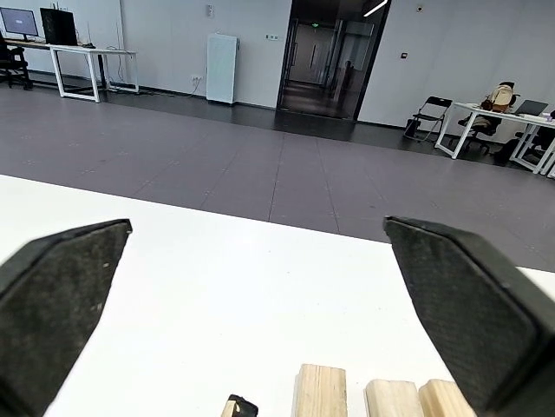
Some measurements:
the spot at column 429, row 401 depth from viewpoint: 0.207m.
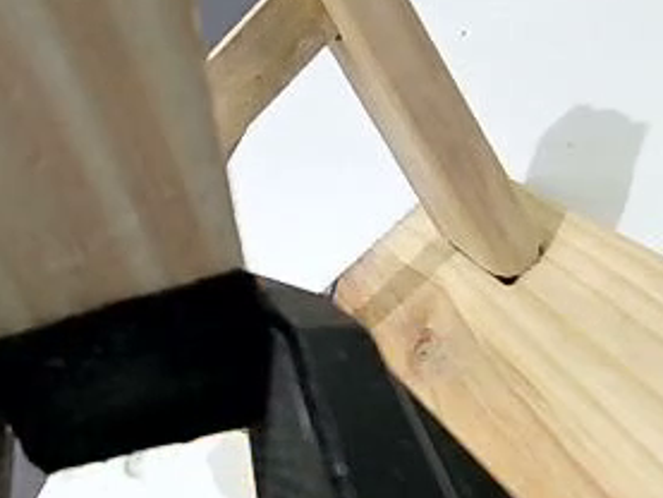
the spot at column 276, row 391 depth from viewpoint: 0.078m.
